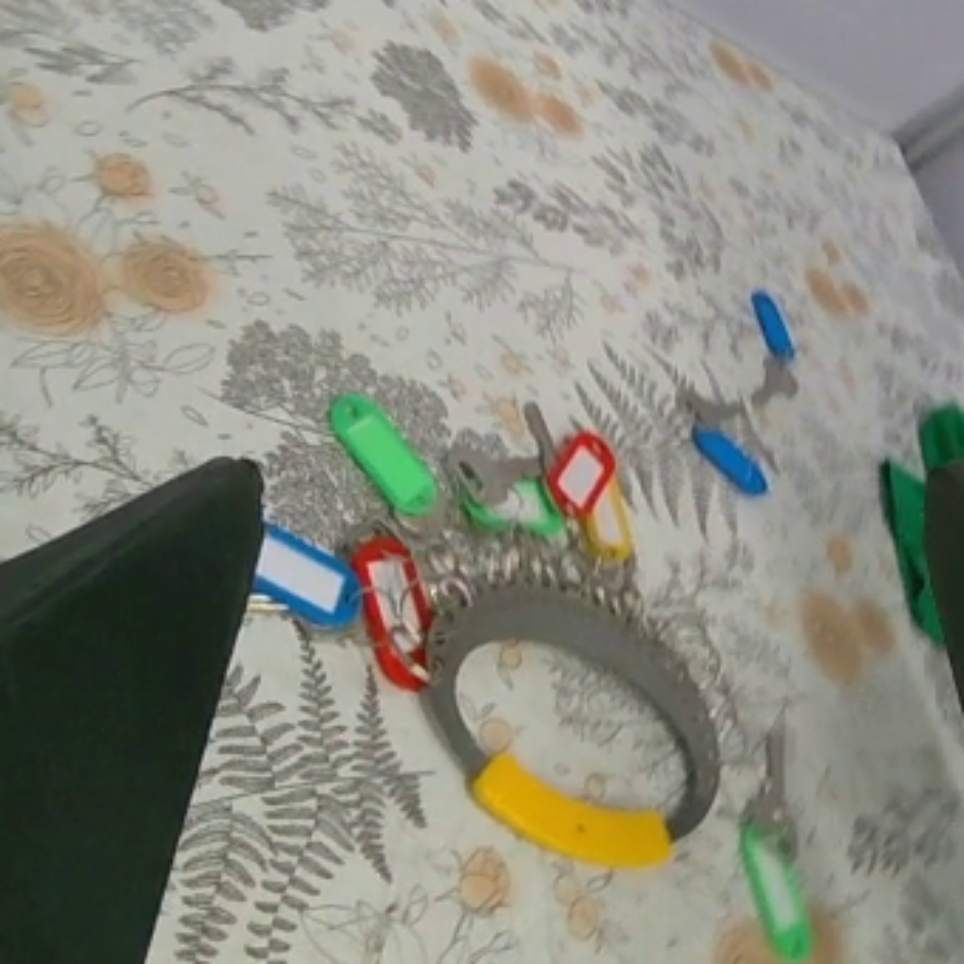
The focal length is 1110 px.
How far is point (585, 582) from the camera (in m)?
0.417
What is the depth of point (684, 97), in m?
0.718
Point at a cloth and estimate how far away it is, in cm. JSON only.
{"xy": [956, 435], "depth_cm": 69.7}
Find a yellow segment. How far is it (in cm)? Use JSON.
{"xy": [616, 837], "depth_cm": 35.9}
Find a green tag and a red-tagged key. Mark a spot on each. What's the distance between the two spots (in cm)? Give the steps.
Green tag: pixel (364, 432), depth ≈ 37.6 cm
Red-tagged key: pixel (395, 602), depth ≈ 34.9 cm
Offset across the image ≈ 5.4 cm
Depth offset = 37.6 − 34.9 = 2.7 cm
Distance = √(offset across the image² + depth offset²) = √(5.4² + 2.7²) = 6.0 cm
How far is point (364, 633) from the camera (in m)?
0.338
